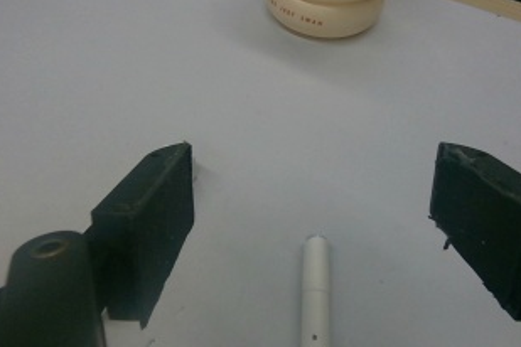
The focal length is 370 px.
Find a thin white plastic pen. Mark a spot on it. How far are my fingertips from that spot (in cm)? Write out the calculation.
Where the fingertips would meet: pixel (308, 165), depth ≈ 11.2 cm
Thin white plastic pen: pixel (314, 292), depth ≈ 16.8 cm
Ahead = object depth − fingertip depth = 16.8 − 11.2 = 5.6 cm
Right of the fingertips ≈ 0.7 cm
Down from the fingertips ≈ 6.2 cm
Distance = √(ahead² + right² + down²) = √(5.6² + 0.7² + 6.2²) = 8.4 cm
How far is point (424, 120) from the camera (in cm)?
25.3
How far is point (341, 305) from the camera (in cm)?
17.2
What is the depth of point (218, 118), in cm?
24.3
